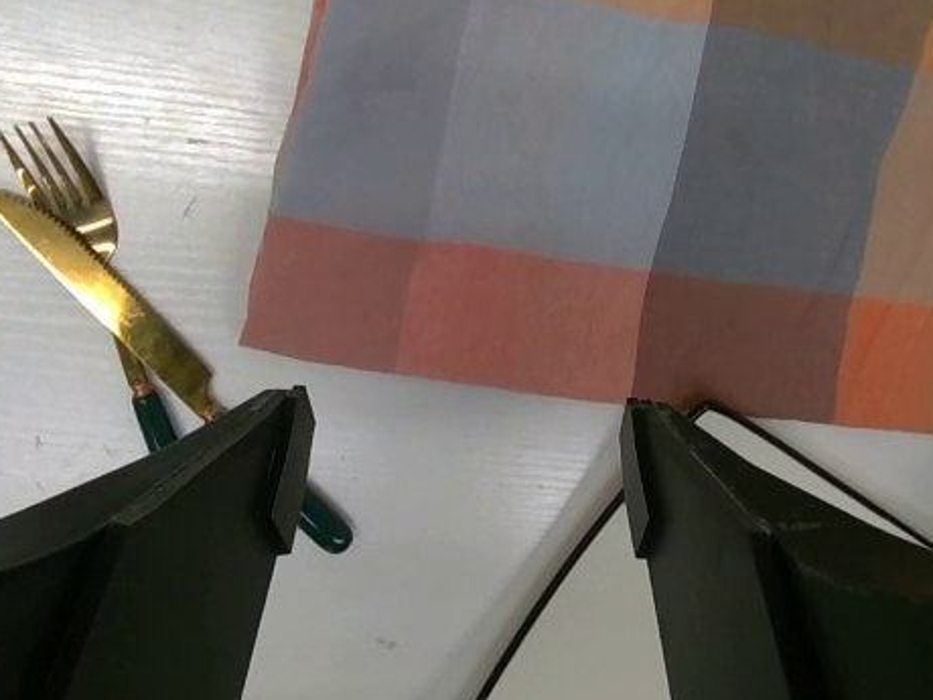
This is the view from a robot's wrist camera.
### what's the side-to-side gap from the fingers to the fork at (76, 199)
A rough figure will do. Tell me briefly.
6 inches to the left or so.

### Could you estimate how far the cloth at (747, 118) is from the fingertips of the gripper? A rough figure will do. Answer in a sentence.
I'd put it at 9 inches.

### Do you need to move left to be aligned with the dark green handle at (153, 416)?
yes

### The fork at (76, 199): still ahead of the fingertips after they advance 3 inches in the direction they face?
yes

